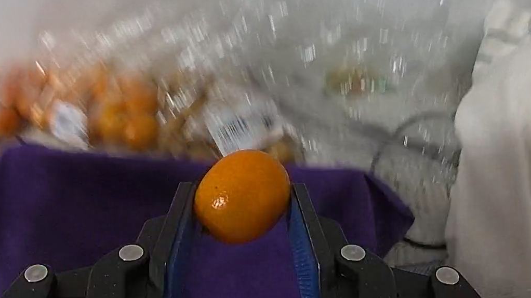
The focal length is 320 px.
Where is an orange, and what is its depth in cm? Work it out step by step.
Pixel: (242, 197)
Edges: (211, 233), (273, 159)
Size in the image = sqrt((273 - 211)**2 + (233 - 159)**2) = 97 px
True size ~ 3.3 cm
Distance from the camera = focal length * true size / size in the image = 320 * 3.3 / 97 = 10.9 cm
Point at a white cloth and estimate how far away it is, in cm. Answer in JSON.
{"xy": [514, 157], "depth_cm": 14.2}
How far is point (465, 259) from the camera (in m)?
0.149
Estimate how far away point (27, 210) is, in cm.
23.4
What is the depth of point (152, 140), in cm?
27.9
